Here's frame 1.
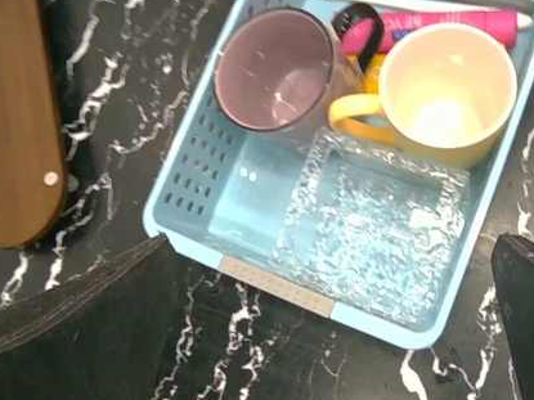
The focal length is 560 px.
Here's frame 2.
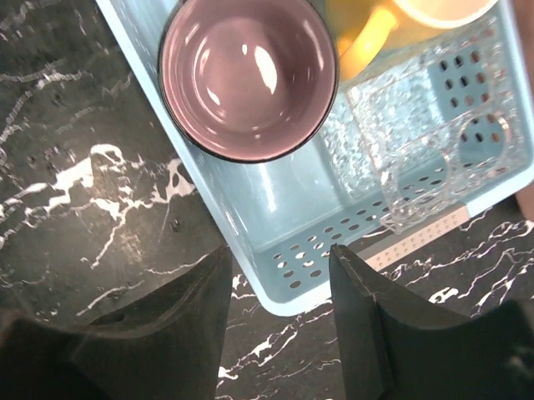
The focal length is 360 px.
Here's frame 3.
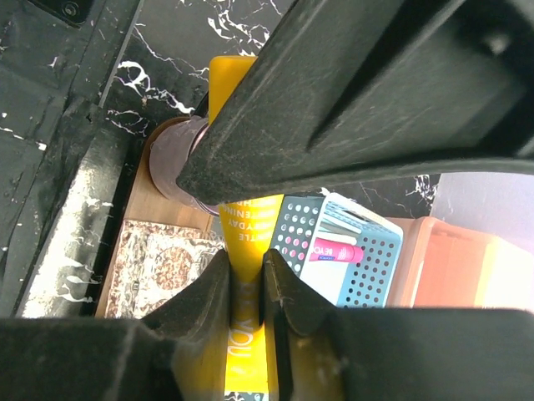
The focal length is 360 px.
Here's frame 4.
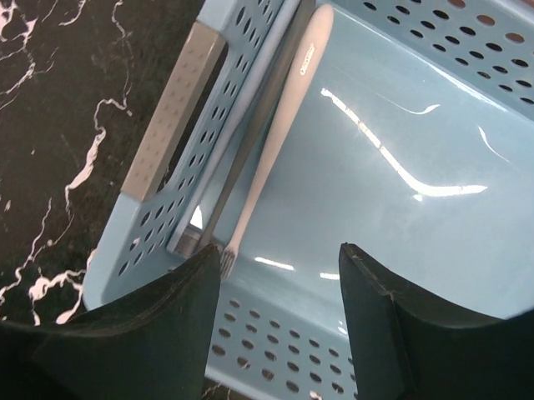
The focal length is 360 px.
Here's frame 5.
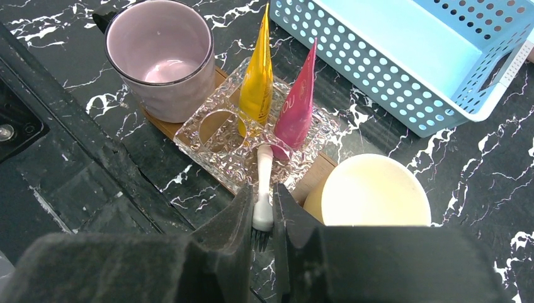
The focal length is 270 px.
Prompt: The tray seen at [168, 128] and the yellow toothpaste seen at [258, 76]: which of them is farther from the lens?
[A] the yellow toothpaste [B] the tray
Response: B

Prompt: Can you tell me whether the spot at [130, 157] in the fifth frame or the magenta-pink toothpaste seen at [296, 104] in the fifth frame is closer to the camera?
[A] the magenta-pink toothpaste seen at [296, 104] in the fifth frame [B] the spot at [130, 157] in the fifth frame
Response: A

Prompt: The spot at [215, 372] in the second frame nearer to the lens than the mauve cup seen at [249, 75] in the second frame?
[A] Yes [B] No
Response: A

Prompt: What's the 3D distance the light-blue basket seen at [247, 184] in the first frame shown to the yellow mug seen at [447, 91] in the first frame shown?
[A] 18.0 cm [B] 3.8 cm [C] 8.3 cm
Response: A

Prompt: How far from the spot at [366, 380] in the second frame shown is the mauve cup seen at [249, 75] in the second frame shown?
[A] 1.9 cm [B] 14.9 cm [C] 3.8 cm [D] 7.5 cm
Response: B

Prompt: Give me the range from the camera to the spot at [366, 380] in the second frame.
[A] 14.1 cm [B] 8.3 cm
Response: B

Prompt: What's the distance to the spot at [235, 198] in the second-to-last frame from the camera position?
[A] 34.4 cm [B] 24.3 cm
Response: B

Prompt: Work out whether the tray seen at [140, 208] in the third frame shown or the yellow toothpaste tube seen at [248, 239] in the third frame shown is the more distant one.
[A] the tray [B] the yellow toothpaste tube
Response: A

